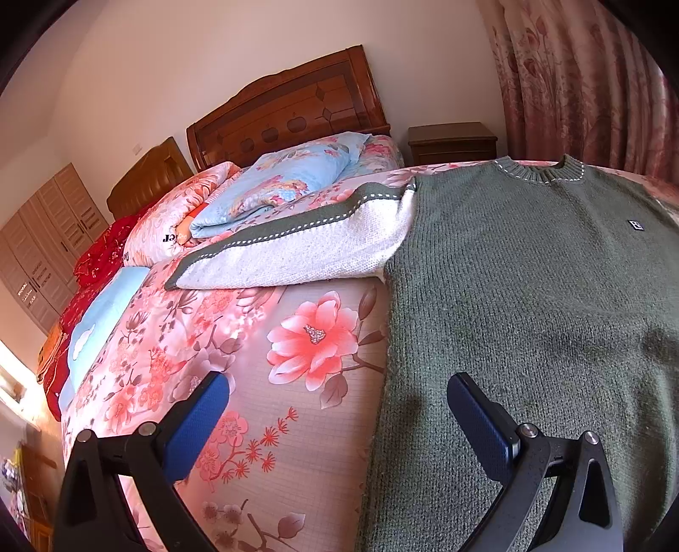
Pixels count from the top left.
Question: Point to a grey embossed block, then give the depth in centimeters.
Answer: can't see any grey embossed block

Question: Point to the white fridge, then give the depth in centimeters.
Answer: not in this picture

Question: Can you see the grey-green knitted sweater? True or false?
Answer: true

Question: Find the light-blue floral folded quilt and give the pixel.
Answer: [289, 183]

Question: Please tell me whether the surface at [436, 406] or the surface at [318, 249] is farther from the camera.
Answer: the surface at [318, 249]

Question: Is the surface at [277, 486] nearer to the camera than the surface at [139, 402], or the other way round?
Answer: the surface at [277, 486]

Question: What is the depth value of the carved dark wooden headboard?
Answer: 129.3 centimetres

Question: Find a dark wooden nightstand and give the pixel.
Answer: [452, 138]

